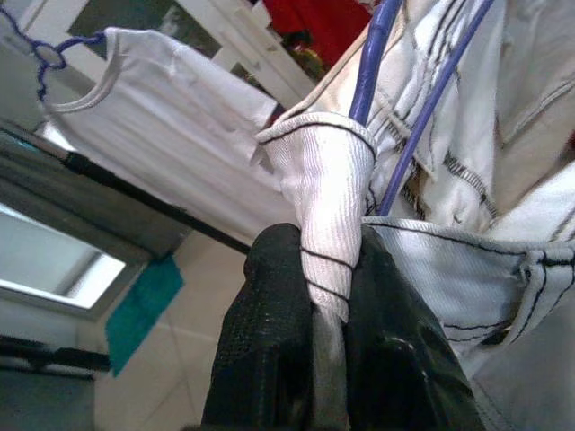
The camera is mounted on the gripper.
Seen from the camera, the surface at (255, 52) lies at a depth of one hundred centimetres.
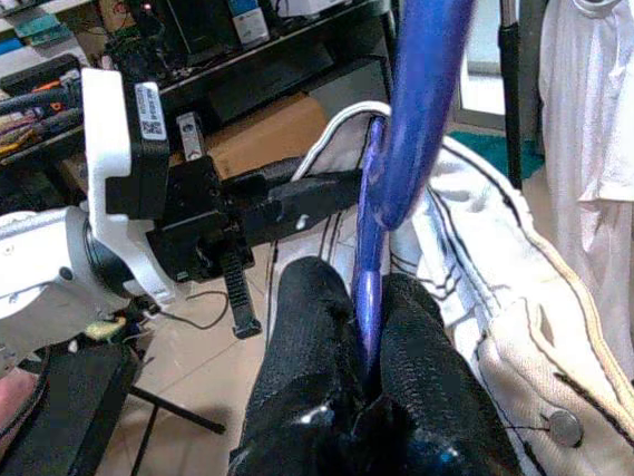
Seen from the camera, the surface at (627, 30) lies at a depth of forty-six centimetres.
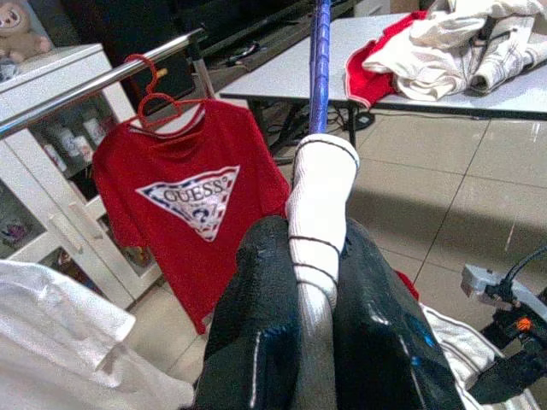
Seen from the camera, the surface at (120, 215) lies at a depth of seventy-five centimetres.
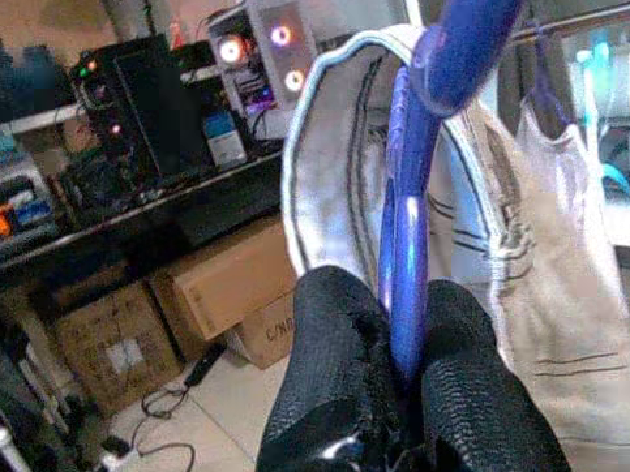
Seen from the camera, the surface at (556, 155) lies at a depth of sixty-one centimetres.
